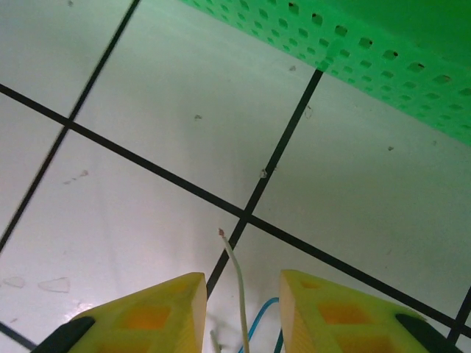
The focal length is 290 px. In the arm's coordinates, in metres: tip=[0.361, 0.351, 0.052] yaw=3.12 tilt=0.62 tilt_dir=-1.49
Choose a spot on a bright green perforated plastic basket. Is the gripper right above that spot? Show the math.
Bright green perforated plastic basket: pixel (402, 51)
Spot straight below the gripper: (247, 269)
Gap right in the image ≈ 0.044 m
Gap up in the image ≈ 0.062 m
Image right, in the arm's axes = (cos(yaw), sin(yaw)) = (cos(3.12), sin(3.12)) = (-1.000, 0.022)
Image up, in the arm's axes = (-sin(yaw), cos(yaw)) = (-0.022, -1.000)
Move = gap right × image right + gap up × image up = 0.044 × (-1.000, 0.022) + 0.062 × (-0.022, -1.000) = (-0.045, -0.061) m
New position = tip + move = (0.361, 0.351) + (-0.045, -0.061) = (0.316, 0.290) m
Distance to move = √((-0.045)² + (-0.061)²) = 0.076 m
Lined up (within 0.02 m)? 0.076 ≥ 0.02, so no
